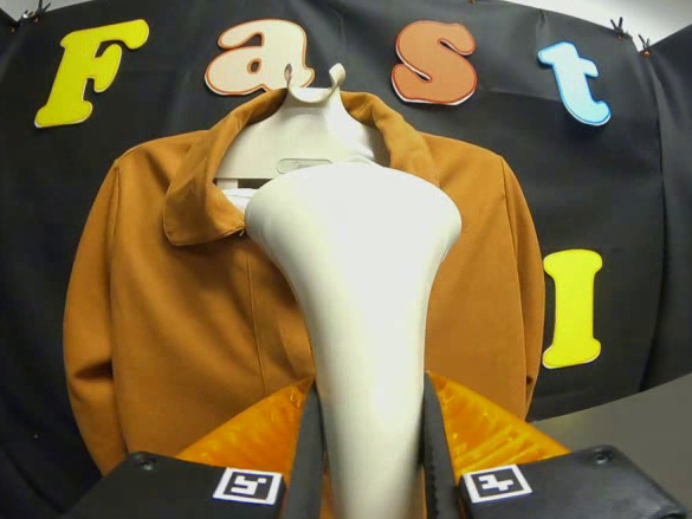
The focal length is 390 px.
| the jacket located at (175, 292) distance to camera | 0.27 m. |
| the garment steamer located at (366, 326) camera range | 0.12 m. |
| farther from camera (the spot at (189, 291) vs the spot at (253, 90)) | The spot at (253, 90). |
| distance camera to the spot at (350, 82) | 0.73 m. |
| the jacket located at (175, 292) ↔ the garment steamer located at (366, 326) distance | 0.20 m. |
